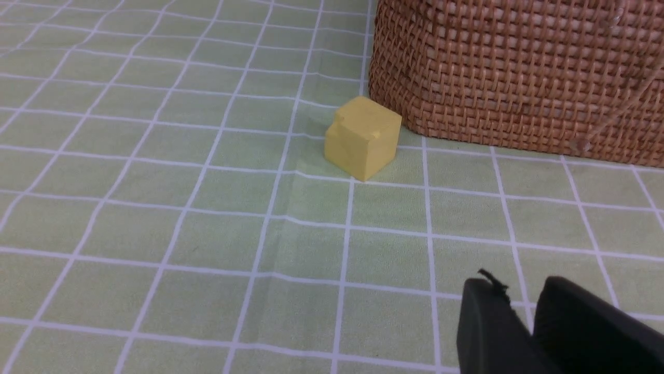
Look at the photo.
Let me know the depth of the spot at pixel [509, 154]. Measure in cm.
The depth is 33.1 centimetres.
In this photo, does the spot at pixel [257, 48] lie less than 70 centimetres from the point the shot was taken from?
yep
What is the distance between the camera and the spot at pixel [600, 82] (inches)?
The spot at pixel [600, 82] sits about 11.4 inches away.
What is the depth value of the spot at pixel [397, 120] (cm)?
I'd say 29.2 centimetres.
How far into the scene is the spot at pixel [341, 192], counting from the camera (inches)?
11.6 inches from the camera.
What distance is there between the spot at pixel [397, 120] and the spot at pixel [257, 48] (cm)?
Somewhere around 18.4 centimetres.
